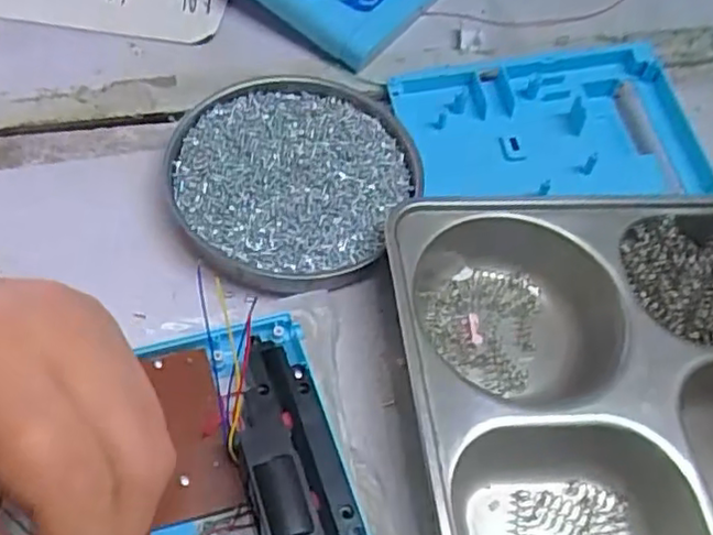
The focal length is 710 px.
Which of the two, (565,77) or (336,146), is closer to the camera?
(336,146)

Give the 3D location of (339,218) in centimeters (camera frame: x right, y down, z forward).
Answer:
(-1.0, -2.6, 38.2)

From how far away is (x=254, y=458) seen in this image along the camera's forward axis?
0.249 meters

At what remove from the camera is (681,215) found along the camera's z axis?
38.8 cm

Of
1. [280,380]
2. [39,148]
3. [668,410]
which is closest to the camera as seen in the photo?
[280,380]

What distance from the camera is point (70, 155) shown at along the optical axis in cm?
39.3

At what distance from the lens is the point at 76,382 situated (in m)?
0.169

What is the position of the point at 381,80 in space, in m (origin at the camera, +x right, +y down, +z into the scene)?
(0.014, -0.117, 0.452)

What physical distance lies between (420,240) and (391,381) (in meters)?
0.070

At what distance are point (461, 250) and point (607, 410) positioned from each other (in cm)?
10.6

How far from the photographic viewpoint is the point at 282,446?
256 mm

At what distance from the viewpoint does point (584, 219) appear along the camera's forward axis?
37.5 centimetres

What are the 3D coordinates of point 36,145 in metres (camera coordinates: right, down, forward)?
(-0.186, -0.071, 0.392)

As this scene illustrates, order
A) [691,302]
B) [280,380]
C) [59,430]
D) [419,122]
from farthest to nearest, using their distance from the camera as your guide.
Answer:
[419,122] → [691,302] → [280,380] → [59,430]

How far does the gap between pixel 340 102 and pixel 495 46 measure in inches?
5.20

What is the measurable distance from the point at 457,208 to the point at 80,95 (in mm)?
232

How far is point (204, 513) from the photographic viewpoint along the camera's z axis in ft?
0.883

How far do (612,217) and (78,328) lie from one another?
0.283 meters

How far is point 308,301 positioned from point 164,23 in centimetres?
24.5

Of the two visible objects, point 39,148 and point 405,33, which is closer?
point 39,148

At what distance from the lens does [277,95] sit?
0.419 meters

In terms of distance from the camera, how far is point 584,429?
1.034 ft
